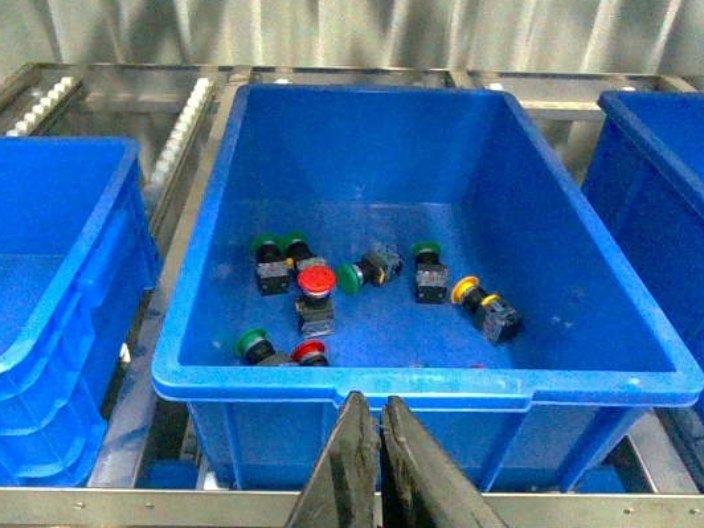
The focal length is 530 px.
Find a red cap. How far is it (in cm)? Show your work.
Pixel: (316, 279)
Edge pixels: (298, 280), (335, 280)
Apparent size = 335 - 298 = 37 px
Physical size ≈ 3.9 cm
Depth = focal length * physical size / apparent size = 530 * 3.9 / 37 = 55.9 cm
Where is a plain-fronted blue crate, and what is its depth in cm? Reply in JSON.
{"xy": [487, 191], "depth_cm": 71.0}
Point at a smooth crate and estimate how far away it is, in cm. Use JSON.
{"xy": [666, 187], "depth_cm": 55.3}
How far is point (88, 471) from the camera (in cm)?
44.4
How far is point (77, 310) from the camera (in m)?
0.424
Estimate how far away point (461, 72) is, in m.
1.129
